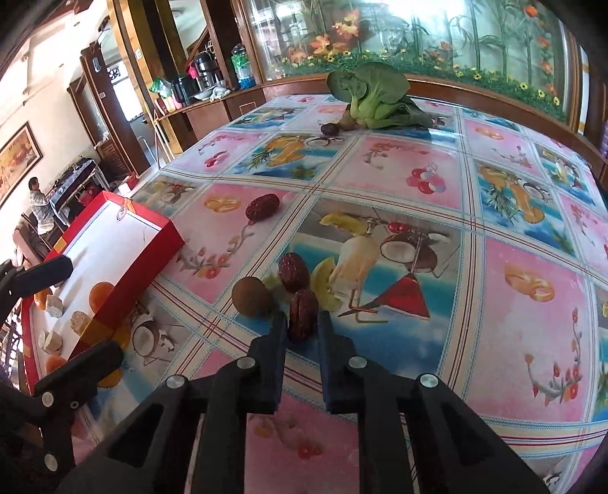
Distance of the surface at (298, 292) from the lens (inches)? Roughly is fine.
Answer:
Estimated at 5 inches.
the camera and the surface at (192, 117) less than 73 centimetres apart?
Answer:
no
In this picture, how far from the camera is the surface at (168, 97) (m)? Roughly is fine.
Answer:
Looks like 1.25 metres.
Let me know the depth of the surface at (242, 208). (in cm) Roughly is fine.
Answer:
Approximately 22 centimetres.
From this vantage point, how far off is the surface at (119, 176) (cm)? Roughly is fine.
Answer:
285 centimetres.
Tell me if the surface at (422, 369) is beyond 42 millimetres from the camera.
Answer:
yes
